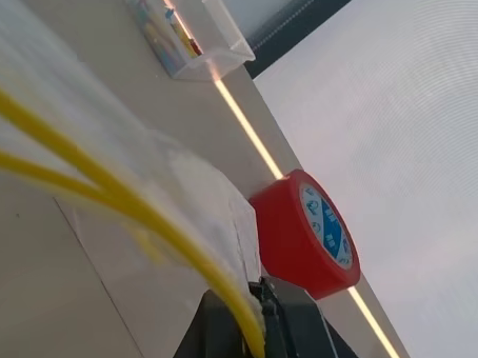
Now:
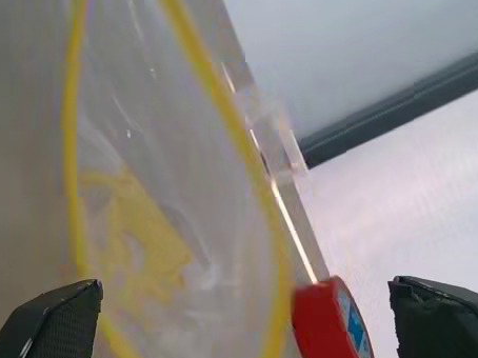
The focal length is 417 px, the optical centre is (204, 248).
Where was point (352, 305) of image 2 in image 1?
[324, 201]
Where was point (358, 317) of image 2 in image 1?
[334, 214]
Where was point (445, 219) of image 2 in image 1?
[438, 85]
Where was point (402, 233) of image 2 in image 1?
[391, 112]
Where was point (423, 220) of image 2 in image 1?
[413, 92]
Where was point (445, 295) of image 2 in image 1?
on the gripper
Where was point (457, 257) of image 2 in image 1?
[456, 127]
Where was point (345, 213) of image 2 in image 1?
[324, 102]
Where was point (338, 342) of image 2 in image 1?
[304, 245]
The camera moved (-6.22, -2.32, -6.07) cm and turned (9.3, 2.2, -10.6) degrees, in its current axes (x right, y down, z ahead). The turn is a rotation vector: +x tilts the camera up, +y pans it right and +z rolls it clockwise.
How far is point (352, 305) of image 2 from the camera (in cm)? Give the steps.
Match in image 1: (324, 201)
Lens distortion: small
Without the rotation = (324, 201) rotated by (-9.3, -2.2, 10.6) degrees = (307, 290)
Disparity in x = 307 - 352 = -45 px
Pixels from centre = 307 - 204 = 103 px
Depth = (focal length * move right - pixels from centre * move ahead) / disparity = (417 * (-6.22) - 103 * (-6.07)) / (-45) = (-2593.74 - (-625.21)) / (-45) = -1968.53 / (-45) = 43.7 cm
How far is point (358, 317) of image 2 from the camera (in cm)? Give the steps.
Match in image 1: (334, 214)
Lens distortion: small
Without the rotation = (334, 214) rotated by (-9.3, -2.2, 10.6) degrees = (315, 304)
Disparity in x = 315 - 358 = -43 px
Pixels from centre = 315 - 204 = 111 px
Depth = (focal length * move right - pixels from centre * move ahead) / disparity = (417 * (-6.22) - 111 * (-6.07)) / (-43) = (-2593.74 - (-673.77)) / (-43) = -1919.97 / (-43) = 44.7 cm
